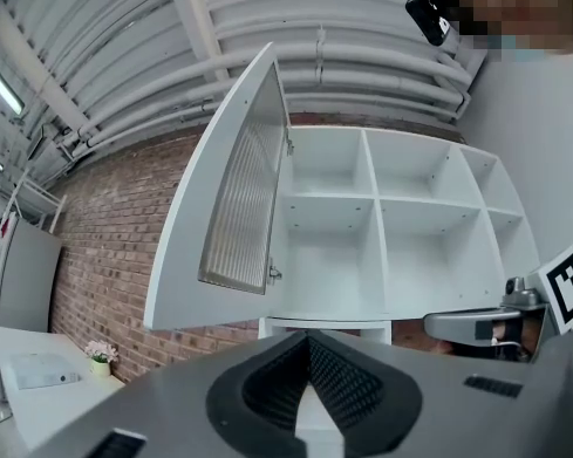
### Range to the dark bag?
There isn't a dark bag in this view.

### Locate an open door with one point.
(243, 206)

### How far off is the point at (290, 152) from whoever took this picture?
61.3 cm.

